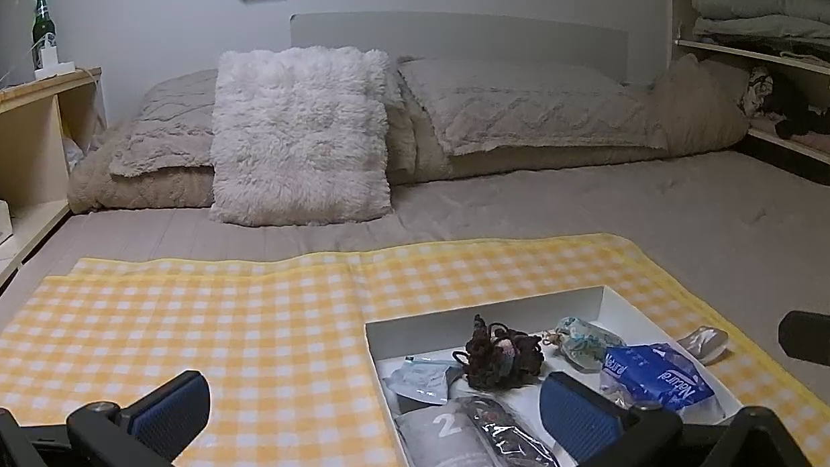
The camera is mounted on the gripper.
[request] With the gripper opened to 200 mm, will the fluffy white cushion fit between the fingers? True or false?
[reply] False
[request] depth from camera for the blue tissue pack
[millimetres] No need to be exact. Number only.
[reply] 393
[request] Work out which of the fluffy white cushion and the yellow checked cloth is closer to the camera.
[reply] yellow checked cloth
[request] What's the distance to the white shallow box from the camera position (millimetres)? No need to be exact. Number only.
[reply] 592
[request] How far does the teal pouch lie from the point of view of this shot (millimetres)? No need to be exact. Number only.
[reply] 500
